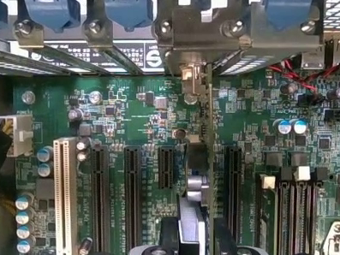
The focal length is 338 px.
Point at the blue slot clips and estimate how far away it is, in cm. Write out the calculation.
Pixel: (48, 3)
Opposite edges: (26, 7), (79, 7)
Size in the image = 79 - 26 = 53 px
True size ~ 1.3 cm
Depth = focal length * true size / size in the image = 338 * 1.3 / 53 = 8.3 cm
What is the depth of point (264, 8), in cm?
8.9
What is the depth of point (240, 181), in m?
0.204
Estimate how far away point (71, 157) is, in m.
0.201
